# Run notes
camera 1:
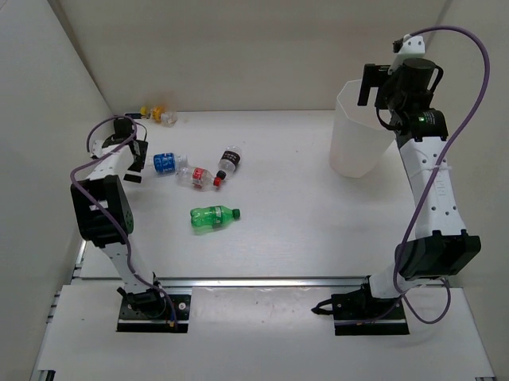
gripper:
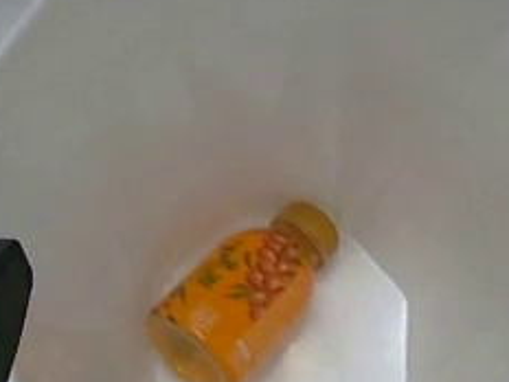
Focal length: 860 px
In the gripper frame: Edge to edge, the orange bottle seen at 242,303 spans 62 millimeters.
